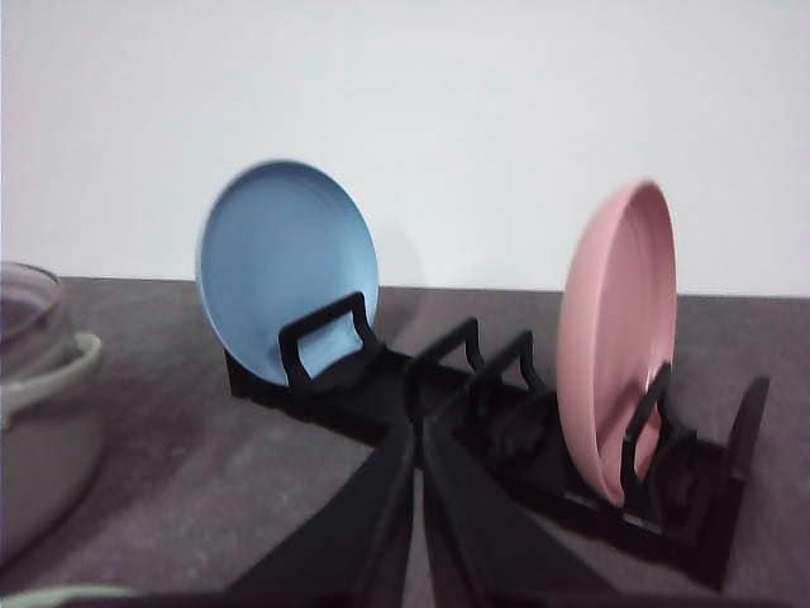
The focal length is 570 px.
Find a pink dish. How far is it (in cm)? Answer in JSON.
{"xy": [616, 313], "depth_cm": 39.6}
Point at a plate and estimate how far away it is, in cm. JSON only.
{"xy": [285, 247], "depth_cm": 52.1}
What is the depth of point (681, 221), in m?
0.680
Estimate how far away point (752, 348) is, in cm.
57.6
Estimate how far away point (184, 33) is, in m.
0.710
